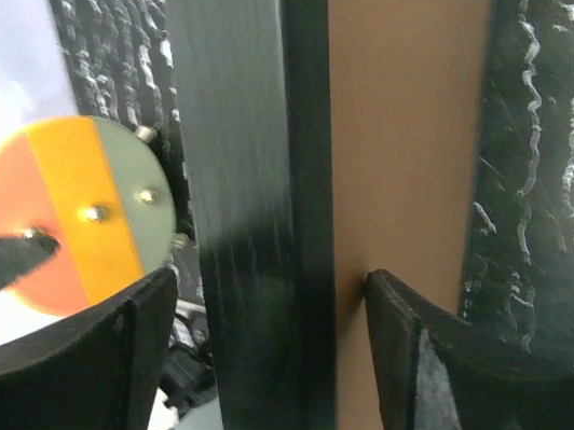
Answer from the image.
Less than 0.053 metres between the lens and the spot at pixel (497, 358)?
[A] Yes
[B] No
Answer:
B
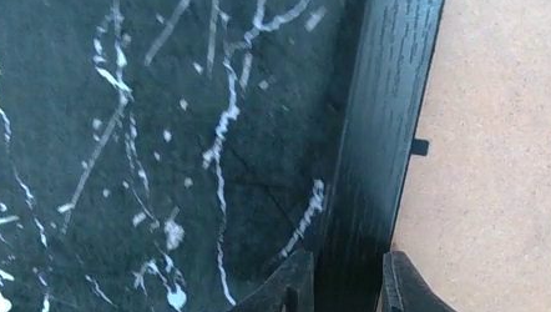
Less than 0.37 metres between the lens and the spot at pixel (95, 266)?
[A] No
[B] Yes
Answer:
B
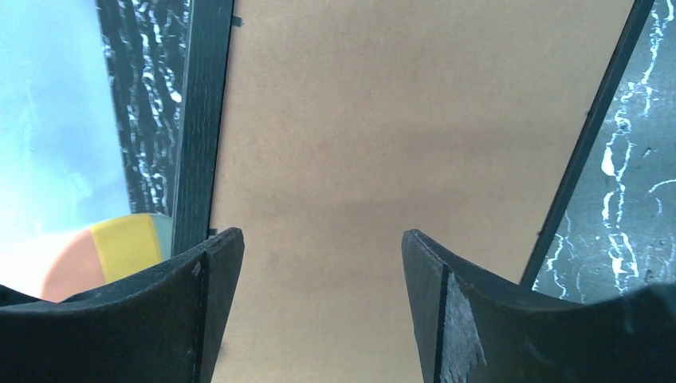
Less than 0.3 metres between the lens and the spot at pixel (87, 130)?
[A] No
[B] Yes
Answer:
A
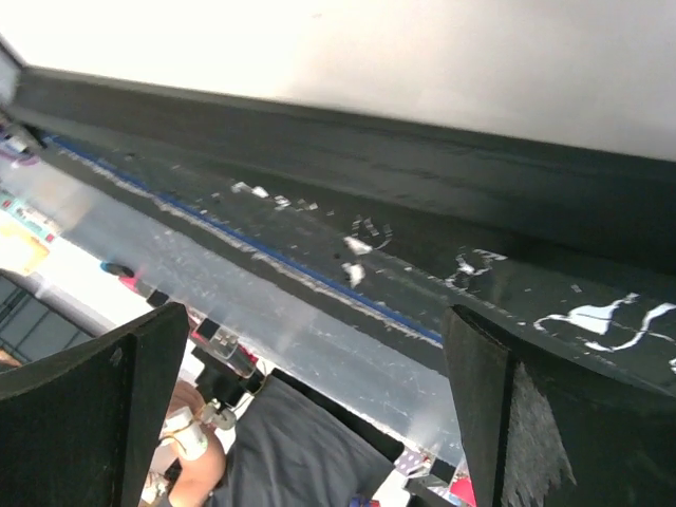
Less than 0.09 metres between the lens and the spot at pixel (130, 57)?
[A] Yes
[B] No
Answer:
B
